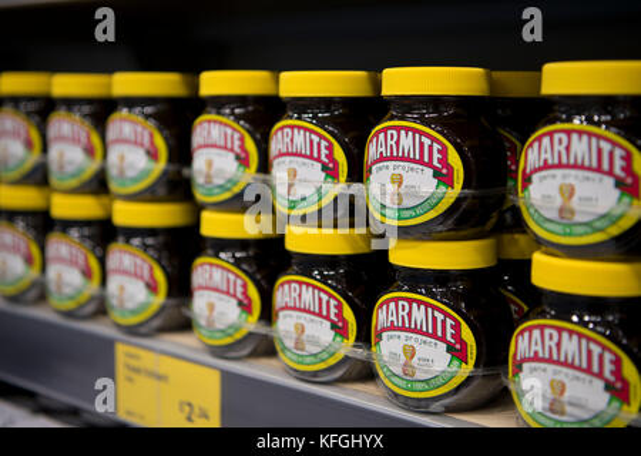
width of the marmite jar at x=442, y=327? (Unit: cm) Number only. 7.9
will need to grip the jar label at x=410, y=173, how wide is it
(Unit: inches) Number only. 2.2
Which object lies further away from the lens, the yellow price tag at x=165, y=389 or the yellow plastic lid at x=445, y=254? yellow price tag
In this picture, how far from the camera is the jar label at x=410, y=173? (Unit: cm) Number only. 64.0
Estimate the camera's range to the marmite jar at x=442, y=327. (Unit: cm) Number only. 64.5
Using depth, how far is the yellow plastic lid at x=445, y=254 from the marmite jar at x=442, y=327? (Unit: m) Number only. 0.041
